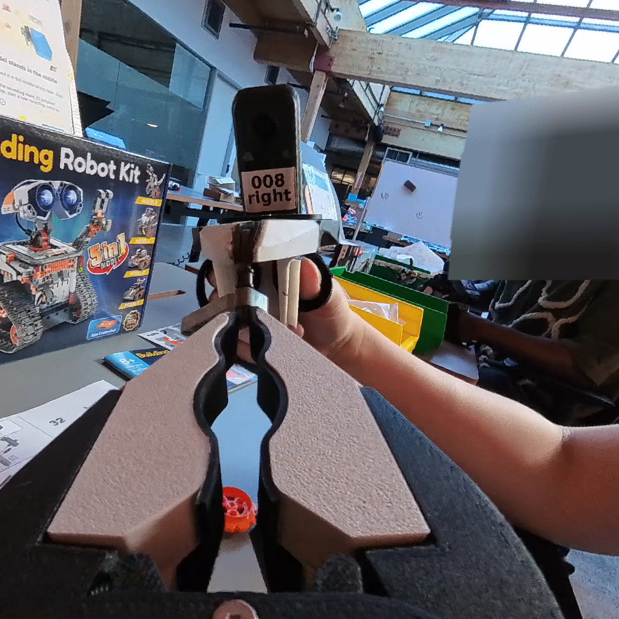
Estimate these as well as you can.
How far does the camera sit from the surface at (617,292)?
108.6 cm.

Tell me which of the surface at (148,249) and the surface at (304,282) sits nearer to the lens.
The surface at (304,282).

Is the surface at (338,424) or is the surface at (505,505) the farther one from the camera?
The surface at (505,505).

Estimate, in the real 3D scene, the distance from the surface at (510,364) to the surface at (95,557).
118.1 cm.

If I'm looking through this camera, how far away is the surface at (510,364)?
110.3 cm.

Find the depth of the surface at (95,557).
5.3 cm.

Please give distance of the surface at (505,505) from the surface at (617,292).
93.1 cm.

